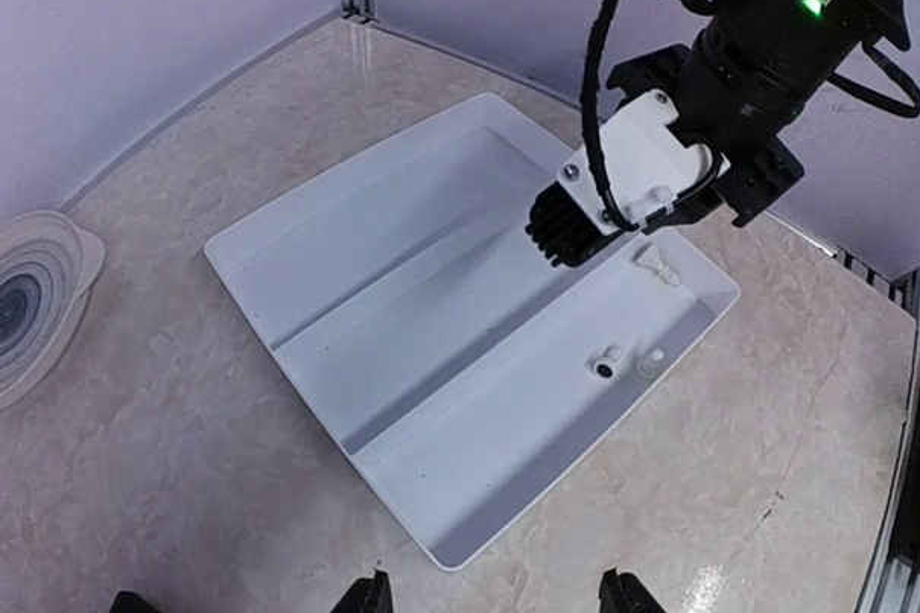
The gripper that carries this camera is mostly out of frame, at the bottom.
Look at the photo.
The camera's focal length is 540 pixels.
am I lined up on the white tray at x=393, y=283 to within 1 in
No
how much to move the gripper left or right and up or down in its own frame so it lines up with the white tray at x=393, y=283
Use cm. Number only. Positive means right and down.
[-6.5, 4.2]
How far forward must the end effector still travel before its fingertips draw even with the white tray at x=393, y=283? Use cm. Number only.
28.1
